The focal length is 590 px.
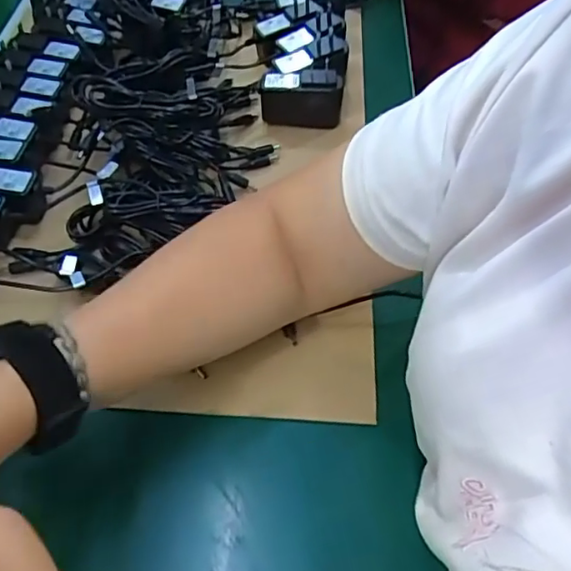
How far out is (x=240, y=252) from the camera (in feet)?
1.132

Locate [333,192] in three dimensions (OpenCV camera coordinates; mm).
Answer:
(29, -57, 355)

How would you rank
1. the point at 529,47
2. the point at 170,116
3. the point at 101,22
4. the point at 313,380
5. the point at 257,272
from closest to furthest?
the point at 529,47, the point at 257,272, the point at 313,380, the point at 170,116, the point at 101,22

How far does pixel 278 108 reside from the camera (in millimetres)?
525

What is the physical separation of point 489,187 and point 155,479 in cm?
26.7

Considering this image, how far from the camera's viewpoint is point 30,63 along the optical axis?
20.92 inches

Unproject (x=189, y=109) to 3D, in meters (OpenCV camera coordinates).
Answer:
(-0.080, -0.146, 0.477)

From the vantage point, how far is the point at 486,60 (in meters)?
0.241

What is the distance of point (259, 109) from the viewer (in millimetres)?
549

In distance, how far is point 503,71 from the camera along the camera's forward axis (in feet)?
0.748

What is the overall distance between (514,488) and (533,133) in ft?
0.461

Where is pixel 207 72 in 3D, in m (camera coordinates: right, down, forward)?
(-0.075, -0.206, 0.557)

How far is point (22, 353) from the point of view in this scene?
257mm

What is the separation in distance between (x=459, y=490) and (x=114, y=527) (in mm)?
212

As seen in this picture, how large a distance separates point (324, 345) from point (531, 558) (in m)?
0.207

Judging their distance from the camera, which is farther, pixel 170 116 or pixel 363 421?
pixel 170 116

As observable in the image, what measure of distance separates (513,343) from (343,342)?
0.601ft

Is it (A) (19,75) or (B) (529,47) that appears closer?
(B) (529,47)

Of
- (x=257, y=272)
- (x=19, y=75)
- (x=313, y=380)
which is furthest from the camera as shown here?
(x=19, y=75)

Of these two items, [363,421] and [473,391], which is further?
[363,421]

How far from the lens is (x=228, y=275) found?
34.1 cm

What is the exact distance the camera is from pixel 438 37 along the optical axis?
82.2 cm
